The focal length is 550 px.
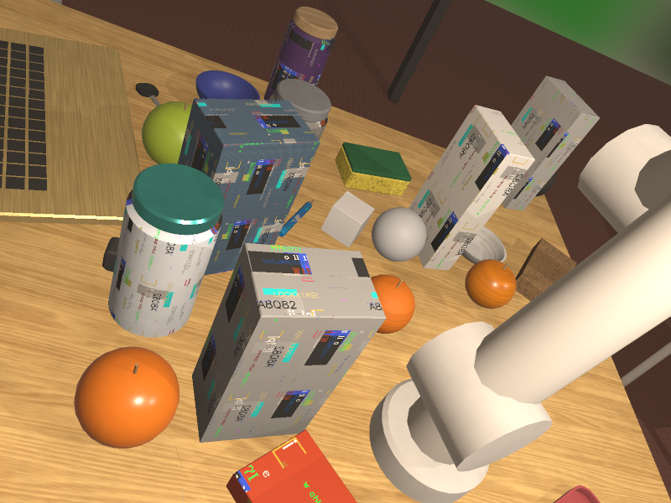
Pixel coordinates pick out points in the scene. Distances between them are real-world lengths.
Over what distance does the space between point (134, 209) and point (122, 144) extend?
0.847 ft

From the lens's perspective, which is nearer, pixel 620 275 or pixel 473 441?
pixel 620 275

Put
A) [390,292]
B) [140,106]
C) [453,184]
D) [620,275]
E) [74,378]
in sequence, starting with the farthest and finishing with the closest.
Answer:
[140,106] → [453,184] → [390,292] → [74,378] → [620,275]

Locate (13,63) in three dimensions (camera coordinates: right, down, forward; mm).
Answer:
(-379, -221, 652)

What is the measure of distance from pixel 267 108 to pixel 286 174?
6.1 centimetres

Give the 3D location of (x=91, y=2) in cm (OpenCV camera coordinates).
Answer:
(-99.8, -101.8, 227.0)

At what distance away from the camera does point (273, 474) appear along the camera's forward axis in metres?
0.42

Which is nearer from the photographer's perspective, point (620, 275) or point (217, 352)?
point (620, 275)

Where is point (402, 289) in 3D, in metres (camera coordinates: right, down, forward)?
(0.069, 0.039, 0.572)

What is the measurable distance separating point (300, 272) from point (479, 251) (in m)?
0.46

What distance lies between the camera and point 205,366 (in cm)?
44.1

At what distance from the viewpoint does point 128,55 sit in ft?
2.56

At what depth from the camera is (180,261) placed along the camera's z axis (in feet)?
1.38

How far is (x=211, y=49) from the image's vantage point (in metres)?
2.39

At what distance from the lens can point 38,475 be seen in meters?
0.38

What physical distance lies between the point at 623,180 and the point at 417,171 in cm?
42.9

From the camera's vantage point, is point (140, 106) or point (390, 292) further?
point (140, 106)

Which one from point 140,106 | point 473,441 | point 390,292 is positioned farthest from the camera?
point 140,106

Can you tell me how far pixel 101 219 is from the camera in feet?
1.79

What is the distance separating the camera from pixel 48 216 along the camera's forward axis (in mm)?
523

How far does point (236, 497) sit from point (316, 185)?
1.396 ft

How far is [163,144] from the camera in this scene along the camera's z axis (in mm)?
602

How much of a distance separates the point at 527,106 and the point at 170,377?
696 millimetres
